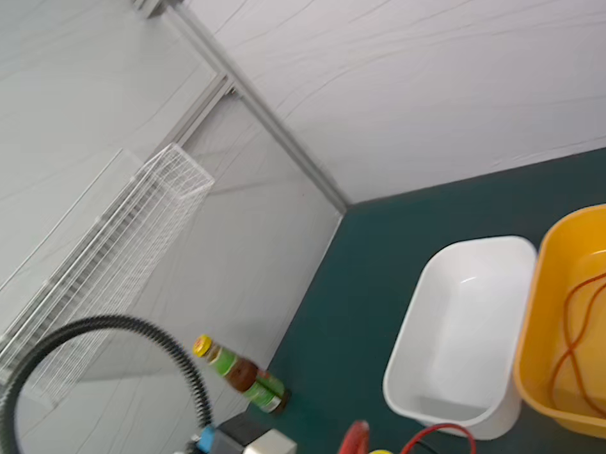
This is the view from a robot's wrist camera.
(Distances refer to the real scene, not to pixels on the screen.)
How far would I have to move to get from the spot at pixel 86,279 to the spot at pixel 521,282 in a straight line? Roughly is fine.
66 cm.
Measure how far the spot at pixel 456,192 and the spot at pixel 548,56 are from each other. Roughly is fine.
27 cm.
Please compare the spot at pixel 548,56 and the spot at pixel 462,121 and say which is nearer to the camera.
The spot at pixel 548,56.
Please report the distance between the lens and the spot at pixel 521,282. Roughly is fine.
56 cm.
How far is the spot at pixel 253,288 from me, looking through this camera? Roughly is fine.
91 cm.
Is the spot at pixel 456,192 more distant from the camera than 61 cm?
Yes.
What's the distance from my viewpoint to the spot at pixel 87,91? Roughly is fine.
77 cm.
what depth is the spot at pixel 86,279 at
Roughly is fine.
71 cm.
